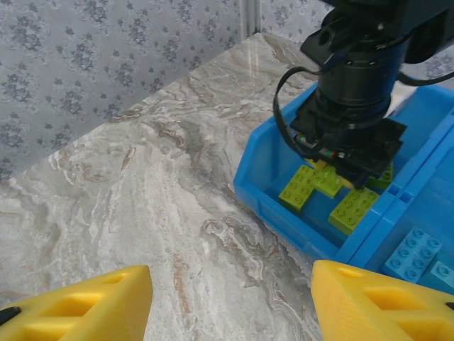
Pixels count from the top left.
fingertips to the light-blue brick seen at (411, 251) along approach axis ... 6.3 in.
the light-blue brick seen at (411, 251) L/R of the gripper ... Right.
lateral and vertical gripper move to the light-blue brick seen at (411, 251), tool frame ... 7.8 in to the right, 5.3 in down.
